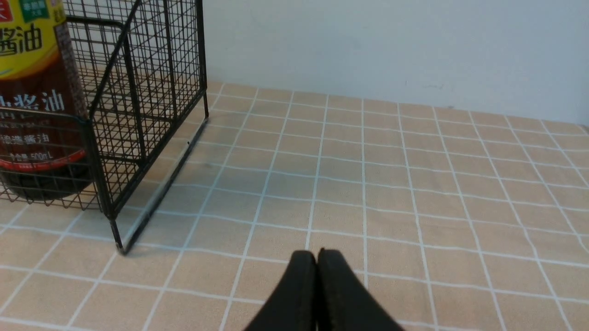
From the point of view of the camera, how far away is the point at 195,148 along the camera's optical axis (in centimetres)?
47.7

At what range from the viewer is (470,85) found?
585 millimetres

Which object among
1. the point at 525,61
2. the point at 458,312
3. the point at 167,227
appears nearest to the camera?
the point at 458,312

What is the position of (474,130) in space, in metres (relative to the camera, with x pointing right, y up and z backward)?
(0.226, 0.057, -0.554)

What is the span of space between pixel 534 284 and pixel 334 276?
31.1 centimetres

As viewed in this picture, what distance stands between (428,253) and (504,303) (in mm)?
68

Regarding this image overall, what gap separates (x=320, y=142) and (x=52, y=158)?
281 millimetres

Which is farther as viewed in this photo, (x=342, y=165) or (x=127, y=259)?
(x=342, y=165)

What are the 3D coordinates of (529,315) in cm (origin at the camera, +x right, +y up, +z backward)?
(17.0, -10.7, -31.5)

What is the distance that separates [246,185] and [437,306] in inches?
8.37

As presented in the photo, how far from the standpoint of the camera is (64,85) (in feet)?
0.995

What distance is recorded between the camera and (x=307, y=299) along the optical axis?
87mm

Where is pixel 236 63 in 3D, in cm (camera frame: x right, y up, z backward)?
(-9.7, 15.8, -60.2)

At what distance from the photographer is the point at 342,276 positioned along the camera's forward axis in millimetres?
97

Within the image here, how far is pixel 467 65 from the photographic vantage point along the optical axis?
56.9 cm

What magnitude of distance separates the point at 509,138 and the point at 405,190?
0.201 m

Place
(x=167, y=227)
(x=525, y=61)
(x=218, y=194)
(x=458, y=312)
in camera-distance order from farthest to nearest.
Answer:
(x=525, y=61) > (x=218, y=194) > (x=167, y=227) > (x=458, y=312)

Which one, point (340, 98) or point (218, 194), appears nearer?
point (218, 194)

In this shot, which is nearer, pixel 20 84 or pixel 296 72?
pixel 20 84

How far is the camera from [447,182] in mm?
453

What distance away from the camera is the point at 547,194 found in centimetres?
44.7

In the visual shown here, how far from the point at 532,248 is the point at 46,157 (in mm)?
414

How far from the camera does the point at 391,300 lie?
317mm
